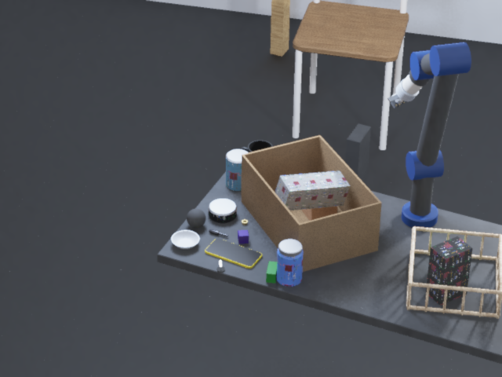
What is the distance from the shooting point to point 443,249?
3945mm

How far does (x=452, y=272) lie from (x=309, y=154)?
665 mm

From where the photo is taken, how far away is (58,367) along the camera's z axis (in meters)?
5.082

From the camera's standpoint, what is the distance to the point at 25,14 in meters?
7.169

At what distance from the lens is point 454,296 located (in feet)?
13.180

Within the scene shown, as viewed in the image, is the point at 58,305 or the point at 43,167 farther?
the point at 43,167

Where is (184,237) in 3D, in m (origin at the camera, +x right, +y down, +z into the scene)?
(-0.192, 0.142, 4.229)

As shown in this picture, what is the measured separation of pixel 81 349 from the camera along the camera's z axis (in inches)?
203.17

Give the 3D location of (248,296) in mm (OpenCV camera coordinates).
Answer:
(-10, 401, 5413)

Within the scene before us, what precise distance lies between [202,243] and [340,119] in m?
2.314

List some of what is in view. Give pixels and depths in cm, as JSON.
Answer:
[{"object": "box", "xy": [312, 190], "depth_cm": 416.9}, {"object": "jar", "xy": [289, 262], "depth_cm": 400.4}]

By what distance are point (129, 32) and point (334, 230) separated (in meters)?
3.187

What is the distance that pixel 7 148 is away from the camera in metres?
6.201

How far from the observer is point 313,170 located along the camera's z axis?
4.440 meters

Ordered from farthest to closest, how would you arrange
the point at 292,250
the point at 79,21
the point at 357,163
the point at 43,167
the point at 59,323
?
the point at 79,21, the point at 43,167, the point at 357,163, the point at 59,323, the point at 292,250

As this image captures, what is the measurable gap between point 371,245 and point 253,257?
13.38 inches

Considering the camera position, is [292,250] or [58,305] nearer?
[292,250]

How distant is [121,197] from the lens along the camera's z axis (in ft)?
19.414
